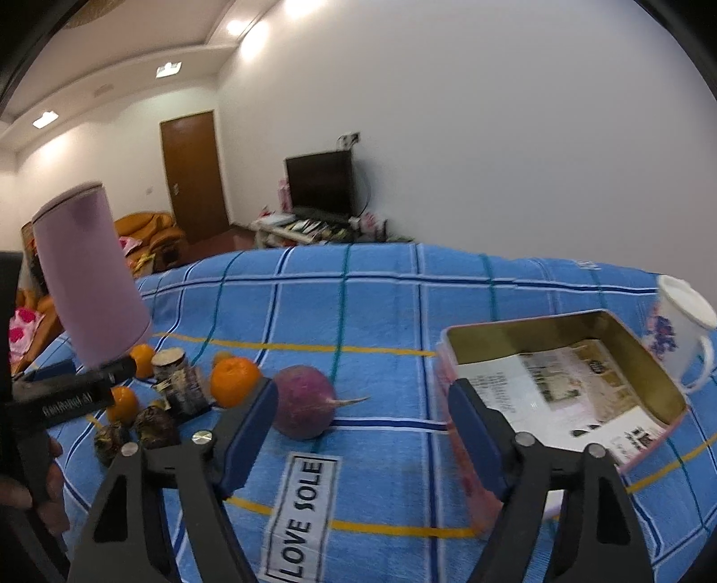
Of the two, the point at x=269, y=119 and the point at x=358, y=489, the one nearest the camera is the point at x=358, y=489.
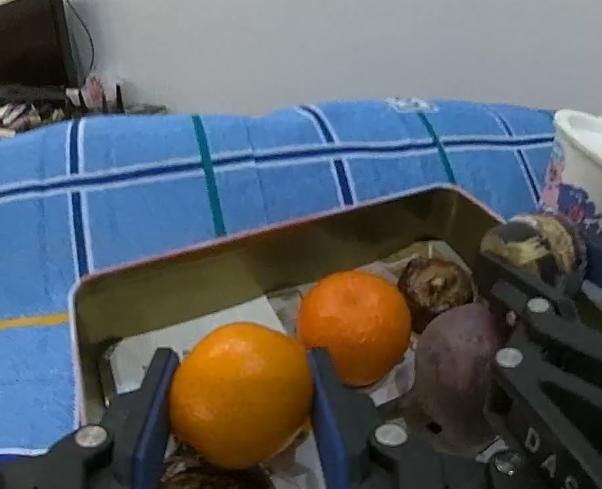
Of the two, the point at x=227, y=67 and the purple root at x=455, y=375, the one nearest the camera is the purple root at x=455, y=375.
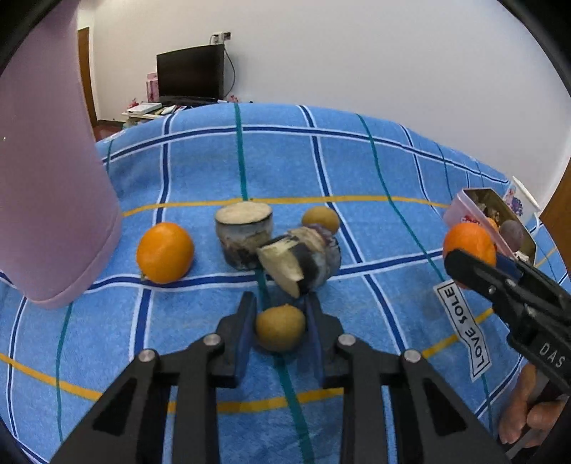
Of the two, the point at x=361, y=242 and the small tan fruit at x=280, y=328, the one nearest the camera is the small tan fruit at x=280, y=328.
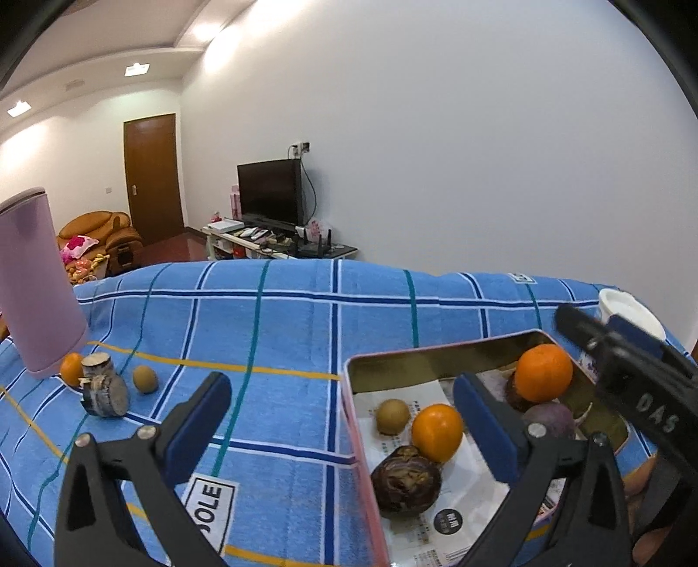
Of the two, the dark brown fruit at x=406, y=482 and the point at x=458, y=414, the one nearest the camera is the dark brown fruit at x=406, y=482.
